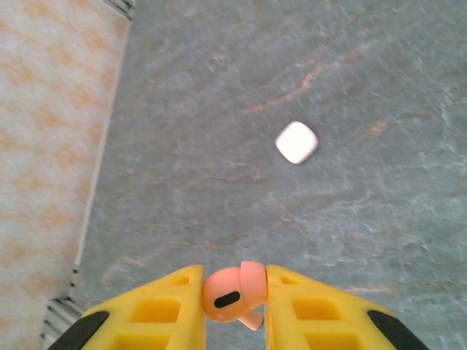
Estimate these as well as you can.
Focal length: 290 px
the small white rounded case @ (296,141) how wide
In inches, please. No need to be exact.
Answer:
2in
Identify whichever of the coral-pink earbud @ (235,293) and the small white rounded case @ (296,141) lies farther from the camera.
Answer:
The small white rounded case is the more distant one.
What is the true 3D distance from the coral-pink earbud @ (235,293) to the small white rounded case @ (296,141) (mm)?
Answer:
Roughly 280mm in a straight line.
